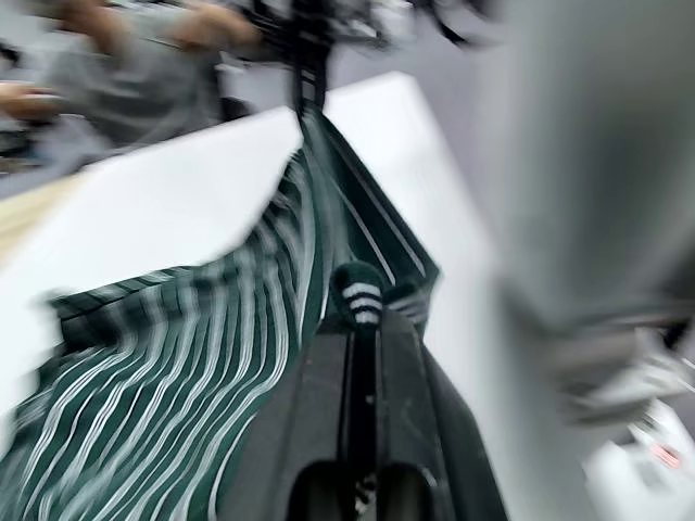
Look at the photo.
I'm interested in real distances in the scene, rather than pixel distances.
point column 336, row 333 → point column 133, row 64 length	1.154 m
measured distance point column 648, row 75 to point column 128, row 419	0.314 m
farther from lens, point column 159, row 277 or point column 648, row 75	point column 159, row 277
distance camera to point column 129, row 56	0.859 m
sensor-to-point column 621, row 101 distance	0.122 m
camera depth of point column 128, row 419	0.214 m
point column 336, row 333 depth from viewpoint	0.072 m
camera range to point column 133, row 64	0.868 m
